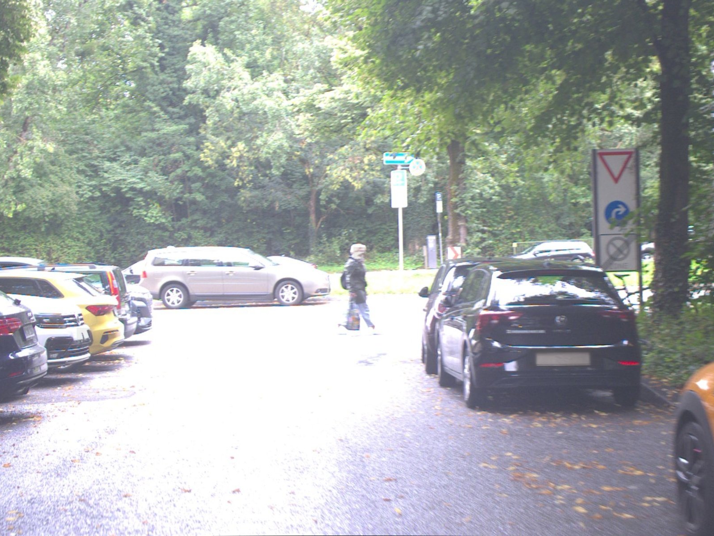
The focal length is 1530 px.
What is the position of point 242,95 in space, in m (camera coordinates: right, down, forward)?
(-5.24, -7.82, 69.65)

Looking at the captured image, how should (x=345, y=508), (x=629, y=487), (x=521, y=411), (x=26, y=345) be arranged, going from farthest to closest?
1. (x=521, y=411)
2. (x=26, y=345)
3. (x=629, y=487)
4. (x=345, y=508)

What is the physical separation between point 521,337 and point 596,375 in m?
0.79

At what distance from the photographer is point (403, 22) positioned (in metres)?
20.4

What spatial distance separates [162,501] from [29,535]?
1201 mm

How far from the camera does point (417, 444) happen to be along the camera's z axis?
11928 mm

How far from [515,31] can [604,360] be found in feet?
22.3

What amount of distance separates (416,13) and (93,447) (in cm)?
1059

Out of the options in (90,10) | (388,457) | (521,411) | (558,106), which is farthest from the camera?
(90,10)

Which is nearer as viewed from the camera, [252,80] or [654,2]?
[654,2]

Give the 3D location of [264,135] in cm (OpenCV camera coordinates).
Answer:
(-431, -613, 7121)

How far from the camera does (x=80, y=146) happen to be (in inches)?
2908

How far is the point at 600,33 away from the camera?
21908mm

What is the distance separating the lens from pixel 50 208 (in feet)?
233

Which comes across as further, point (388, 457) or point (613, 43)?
point (613, 43)

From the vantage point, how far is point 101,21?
70.0 metres

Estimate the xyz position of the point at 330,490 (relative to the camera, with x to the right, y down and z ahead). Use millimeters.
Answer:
(-171, 1392, 9664)

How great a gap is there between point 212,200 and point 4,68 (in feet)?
172

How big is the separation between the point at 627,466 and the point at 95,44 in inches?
2548

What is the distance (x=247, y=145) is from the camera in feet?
255

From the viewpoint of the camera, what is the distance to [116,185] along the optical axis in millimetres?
75217

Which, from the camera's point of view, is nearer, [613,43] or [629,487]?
[629,487]

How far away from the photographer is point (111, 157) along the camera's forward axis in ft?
249
